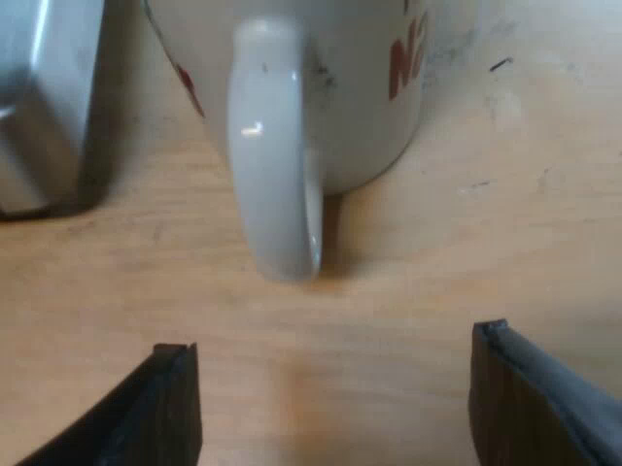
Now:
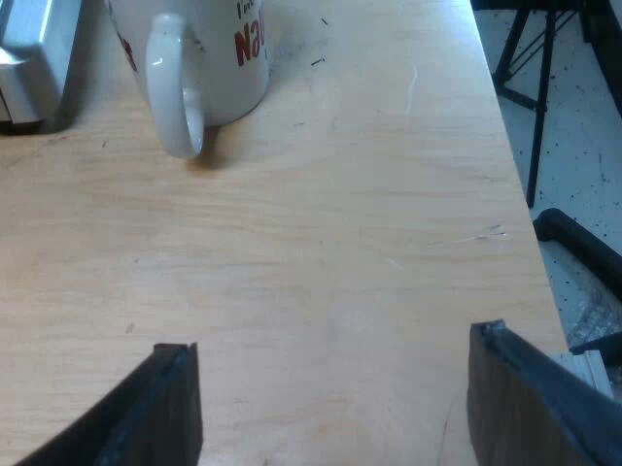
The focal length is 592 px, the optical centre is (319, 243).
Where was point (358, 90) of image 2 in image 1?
[579, 115]
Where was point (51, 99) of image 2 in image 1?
[65, 168]
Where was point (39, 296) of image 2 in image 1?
out of view
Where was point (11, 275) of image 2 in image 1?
out of view
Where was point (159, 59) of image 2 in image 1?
[256, 125]
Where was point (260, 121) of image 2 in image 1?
[412, 181]
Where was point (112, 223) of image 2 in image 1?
hidden
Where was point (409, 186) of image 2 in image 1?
out of view
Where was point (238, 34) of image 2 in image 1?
[397, 44]
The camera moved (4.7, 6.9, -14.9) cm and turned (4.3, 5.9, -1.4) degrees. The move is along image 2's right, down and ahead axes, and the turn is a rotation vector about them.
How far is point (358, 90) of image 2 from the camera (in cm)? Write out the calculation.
Same point in image 1: (579, 115)
Lens distortion: small
With the camera's turn undone = (579, 115) rotated by (-4.3, -5.9, 1.4) degrees = (509, 170)
Shift in x = 509 − 358 = 151 px
Pixels from centre = 509 − 319 = 190 px
Depth = (focal length × move right − pixels from centre × move ahead) / shift = (592 × 4.7 − 190 × (-14.9)) / 151 = (2782.4 − (-2831)) / 151 = 5613.4 / 151 = 37.2 cm
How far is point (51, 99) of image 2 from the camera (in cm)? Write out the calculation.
Same point in image 1: (65, 168)
Lens distortion: small
With the camera's turn undone = (65, 168) rotated by (-4.3, -5.9, 1.4) degrees = (-7, 203)
Shift in y = 203 − 99 = 104 px
Pixels from centre = 203 − 243 = -40 px
Depth = (focal length × move down − pixels from centre × move ahead) / shift = (592 × 6.9 − (-40) × (-14.9)) / 104 = (4084.8 − 596) / 104 = 3488.8 / 104 = 33.5 cm
